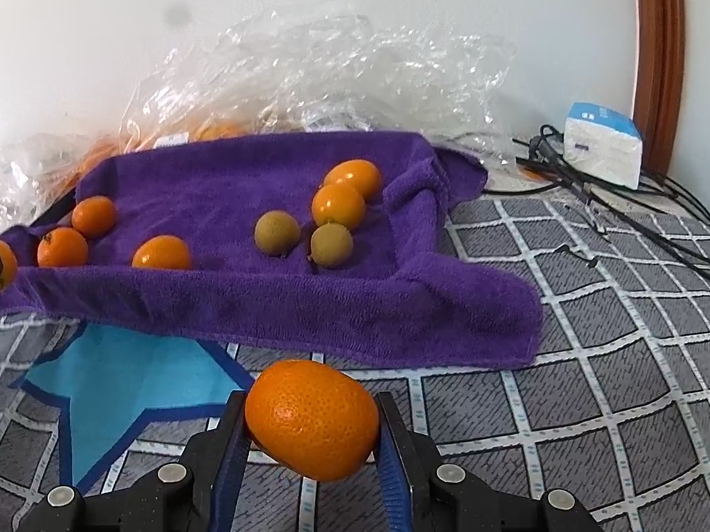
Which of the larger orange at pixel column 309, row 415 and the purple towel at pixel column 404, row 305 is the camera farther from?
purple towel
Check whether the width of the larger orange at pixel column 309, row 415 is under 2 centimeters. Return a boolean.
false
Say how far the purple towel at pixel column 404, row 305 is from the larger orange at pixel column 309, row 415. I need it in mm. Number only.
71
